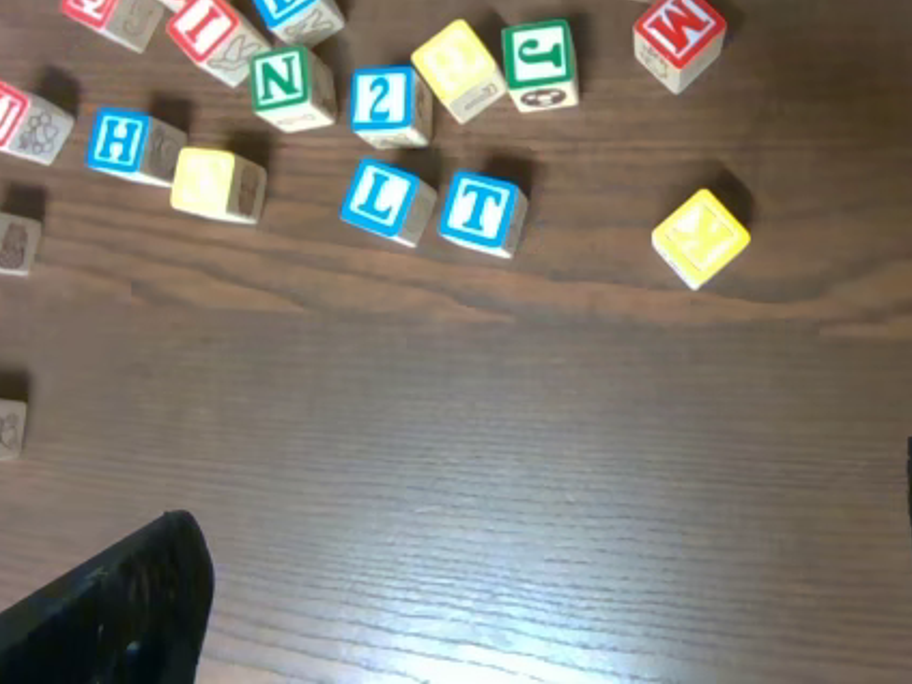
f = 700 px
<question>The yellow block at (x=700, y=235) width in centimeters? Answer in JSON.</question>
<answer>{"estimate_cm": 3.2}</answer>
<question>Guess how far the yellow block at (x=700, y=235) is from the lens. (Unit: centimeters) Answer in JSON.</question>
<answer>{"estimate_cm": 29.1}</answer>
